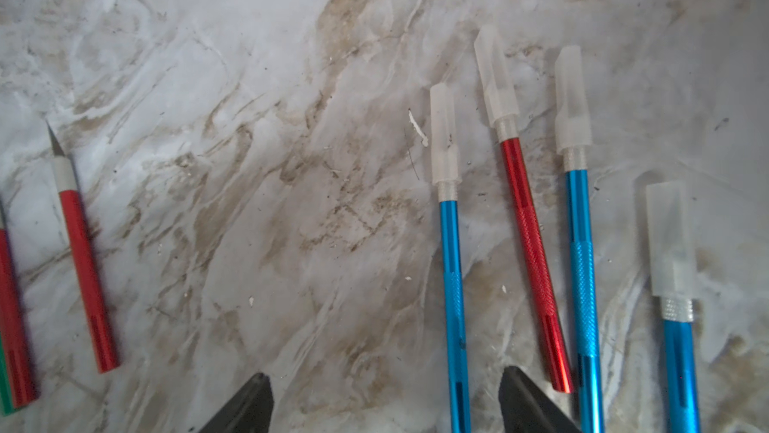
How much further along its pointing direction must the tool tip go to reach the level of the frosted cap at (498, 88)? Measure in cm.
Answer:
7.0cm
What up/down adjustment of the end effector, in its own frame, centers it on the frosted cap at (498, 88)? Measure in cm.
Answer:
up 7.9cm
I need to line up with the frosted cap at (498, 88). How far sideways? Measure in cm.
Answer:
right 5.0cm
